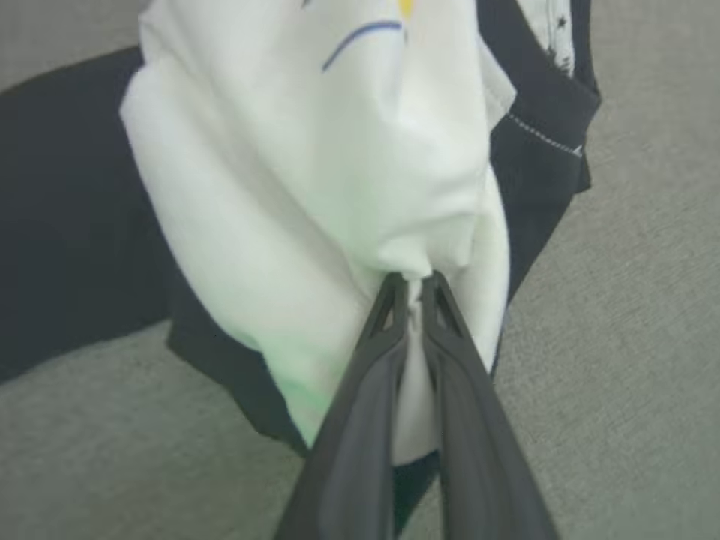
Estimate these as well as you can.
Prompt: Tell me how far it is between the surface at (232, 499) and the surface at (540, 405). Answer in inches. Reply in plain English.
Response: My estimate is 4.7 in.

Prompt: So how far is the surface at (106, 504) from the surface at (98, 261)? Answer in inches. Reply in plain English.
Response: I'd say 3.1 in.

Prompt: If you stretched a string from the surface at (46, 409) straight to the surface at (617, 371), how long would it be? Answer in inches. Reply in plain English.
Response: About 8.5 in apart.

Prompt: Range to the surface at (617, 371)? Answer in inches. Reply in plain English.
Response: That's 5.9 in.

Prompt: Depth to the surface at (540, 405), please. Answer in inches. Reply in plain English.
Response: Depth: 5.6 in.

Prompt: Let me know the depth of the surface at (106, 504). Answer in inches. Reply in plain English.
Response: Somewhere near 4.9 in.

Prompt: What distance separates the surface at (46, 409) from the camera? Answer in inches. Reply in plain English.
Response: 5.0 in.

